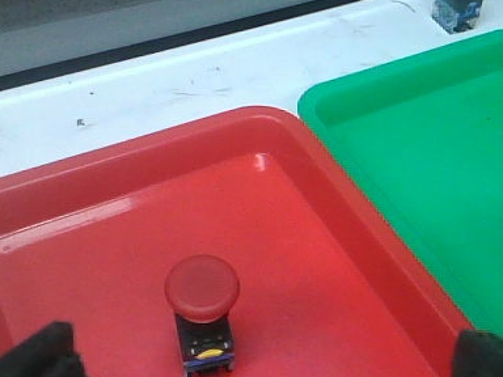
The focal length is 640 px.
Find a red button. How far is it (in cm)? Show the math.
Position in the image: (202, 286)
Endpoints: (170, 304), (234, 272)
Apparent size = √((234 - 170)² + (304 - 272)²) = 72 px
Actual size ≈ 3.6 cm
Depth = focal length × actual size / apparent size = 640 × 3.6 / 72 = 32.0 cm
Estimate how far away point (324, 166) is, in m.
0.452
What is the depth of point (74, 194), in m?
0.437
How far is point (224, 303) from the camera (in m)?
0.319
